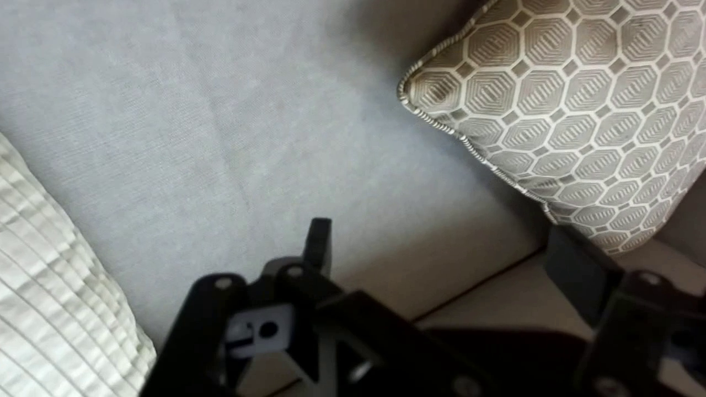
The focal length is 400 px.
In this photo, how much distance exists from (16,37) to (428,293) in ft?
1.70

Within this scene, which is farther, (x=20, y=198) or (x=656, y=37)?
(x=656, y=37)

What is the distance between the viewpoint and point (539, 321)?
53.1cm

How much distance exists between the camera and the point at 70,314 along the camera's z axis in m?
0.29

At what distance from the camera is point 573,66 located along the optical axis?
0.36 meters

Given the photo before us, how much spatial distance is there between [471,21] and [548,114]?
114 mm

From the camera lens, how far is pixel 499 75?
1.184 ft

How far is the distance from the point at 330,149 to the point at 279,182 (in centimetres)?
6.6

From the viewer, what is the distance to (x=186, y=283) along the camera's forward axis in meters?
0.42

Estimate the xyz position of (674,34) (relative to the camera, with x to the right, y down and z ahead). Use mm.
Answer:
(293, -153, 375)

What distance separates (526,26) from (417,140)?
0.571 ft

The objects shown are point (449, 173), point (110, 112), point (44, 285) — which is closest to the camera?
point (44, 285)

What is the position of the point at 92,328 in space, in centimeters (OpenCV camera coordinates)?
(-19.3, 9.5, 29.5)

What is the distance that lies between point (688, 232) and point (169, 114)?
0.72m

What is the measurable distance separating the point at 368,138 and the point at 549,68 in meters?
0.19

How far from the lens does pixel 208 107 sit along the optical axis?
1.235 feet

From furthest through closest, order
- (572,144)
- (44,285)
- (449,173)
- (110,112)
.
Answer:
1. (449,173)
2. (572,144)
3. (110,112)
4. (44,285)

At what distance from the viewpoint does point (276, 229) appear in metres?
0.45

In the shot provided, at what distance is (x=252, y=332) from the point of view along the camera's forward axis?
0.11 metres

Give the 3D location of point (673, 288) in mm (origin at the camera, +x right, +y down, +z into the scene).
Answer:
(89, 25, 113)

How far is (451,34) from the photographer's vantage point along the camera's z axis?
0.46 meters

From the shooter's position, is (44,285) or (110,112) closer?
(44,285)

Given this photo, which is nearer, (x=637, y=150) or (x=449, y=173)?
(x=637, y=150)
